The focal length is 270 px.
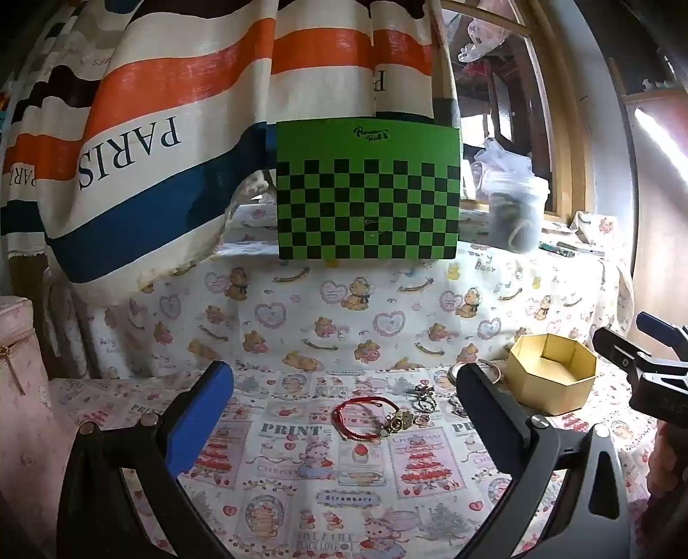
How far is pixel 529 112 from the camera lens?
59.4 cm

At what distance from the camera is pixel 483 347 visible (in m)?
0.299

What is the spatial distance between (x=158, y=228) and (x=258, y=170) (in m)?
0.121

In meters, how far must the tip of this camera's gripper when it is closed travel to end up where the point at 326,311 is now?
0.151

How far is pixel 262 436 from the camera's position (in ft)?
0.637

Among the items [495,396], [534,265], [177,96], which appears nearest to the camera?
[495,396]

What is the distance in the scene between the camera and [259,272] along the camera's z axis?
26.8 centimetres

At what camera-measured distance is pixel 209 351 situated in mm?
296

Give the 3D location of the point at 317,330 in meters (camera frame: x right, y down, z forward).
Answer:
(-0.027, 0.048, 0.287)

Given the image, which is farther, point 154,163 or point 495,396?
point 154,163

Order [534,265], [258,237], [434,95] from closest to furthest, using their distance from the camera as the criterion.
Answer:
[434,95] → [534,265] → [258,237]

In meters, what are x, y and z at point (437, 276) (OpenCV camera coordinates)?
(0.101, -0.011, 0.271)

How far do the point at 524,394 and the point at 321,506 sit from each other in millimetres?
226

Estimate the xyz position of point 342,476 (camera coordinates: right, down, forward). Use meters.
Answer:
(0.000, 0.141, 0.159)

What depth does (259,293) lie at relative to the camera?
0.899 ft

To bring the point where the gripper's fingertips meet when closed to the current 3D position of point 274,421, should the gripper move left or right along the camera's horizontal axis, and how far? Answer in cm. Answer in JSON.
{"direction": "left", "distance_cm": 6.3}

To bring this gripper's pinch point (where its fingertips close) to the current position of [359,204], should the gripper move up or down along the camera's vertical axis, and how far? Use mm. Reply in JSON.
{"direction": "up", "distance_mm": 108}

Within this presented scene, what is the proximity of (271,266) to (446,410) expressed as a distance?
0.761ft

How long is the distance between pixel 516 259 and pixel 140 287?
441mm

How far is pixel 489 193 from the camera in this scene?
0.987 ft

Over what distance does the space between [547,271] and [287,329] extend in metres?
0.333

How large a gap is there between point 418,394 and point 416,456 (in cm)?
8.6

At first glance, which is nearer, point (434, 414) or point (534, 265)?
point (434, 414)

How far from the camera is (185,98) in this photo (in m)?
0.190

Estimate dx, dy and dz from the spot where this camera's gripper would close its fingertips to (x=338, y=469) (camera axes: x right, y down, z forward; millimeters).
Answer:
(-3, 104, 35)

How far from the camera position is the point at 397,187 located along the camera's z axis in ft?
0.724

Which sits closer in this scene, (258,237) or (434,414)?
(434,414)
